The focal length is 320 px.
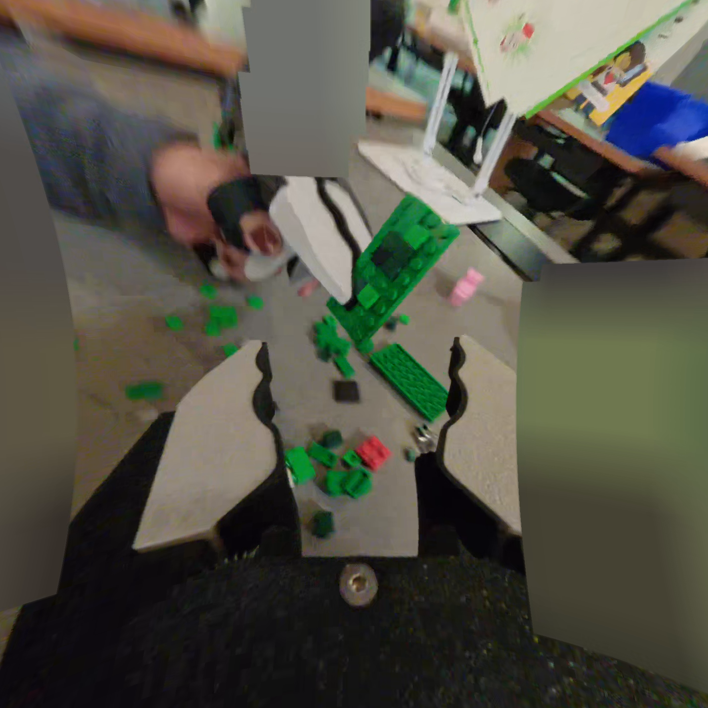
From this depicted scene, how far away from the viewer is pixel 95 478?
0.499 feet

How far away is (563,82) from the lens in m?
0.31

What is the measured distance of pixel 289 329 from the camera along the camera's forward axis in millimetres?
244

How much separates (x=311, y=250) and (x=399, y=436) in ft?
0.42

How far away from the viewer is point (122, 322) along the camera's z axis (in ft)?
0.68

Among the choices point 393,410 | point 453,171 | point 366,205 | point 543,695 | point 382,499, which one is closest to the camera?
point 543,695

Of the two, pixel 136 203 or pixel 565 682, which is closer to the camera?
pixel 565 682

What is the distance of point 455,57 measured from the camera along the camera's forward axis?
1.520ft

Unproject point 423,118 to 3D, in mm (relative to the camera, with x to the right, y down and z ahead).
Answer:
(155, -512, 713)

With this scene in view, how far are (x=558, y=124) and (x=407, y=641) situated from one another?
1938 millimetres

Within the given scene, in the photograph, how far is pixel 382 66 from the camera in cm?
256.3

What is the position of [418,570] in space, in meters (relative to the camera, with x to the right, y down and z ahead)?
(0.010, 0.035, 0.050)

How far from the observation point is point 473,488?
0.218 feet

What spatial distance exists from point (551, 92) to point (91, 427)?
0.46 metres

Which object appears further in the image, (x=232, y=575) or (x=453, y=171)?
(x=453, y=171)

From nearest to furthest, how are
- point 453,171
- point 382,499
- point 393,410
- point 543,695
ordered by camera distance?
point 543,695 < point 382,499 < point 393,410 < point 453,171

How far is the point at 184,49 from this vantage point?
476 mm

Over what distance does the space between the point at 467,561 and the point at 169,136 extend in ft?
0.88

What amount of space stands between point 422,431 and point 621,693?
172 millimetres

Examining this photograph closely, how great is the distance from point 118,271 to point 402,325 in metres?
0.22

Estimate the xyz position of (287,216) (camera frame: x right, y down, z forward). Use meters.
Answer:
(-0.029, -0.061, 0.147)

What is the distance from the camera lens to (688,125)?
1238 mm

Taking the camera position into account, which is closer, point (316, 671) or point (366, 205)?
point (316, 671)
